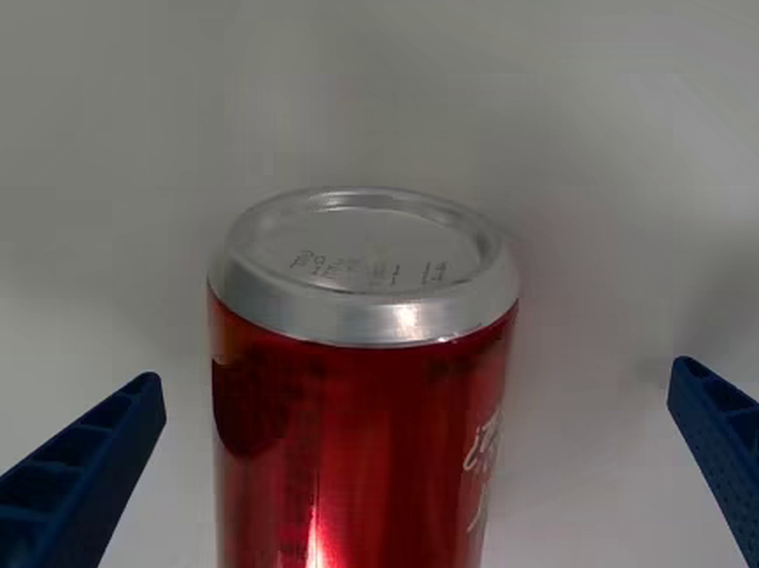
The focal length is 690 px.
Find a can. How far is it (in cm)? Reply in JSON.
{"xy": [361, 468], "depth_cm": 10.4}
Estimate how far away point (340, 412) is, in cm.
10.0
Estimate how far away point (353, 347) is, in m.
0.10
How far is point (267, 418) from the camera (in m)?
0.10
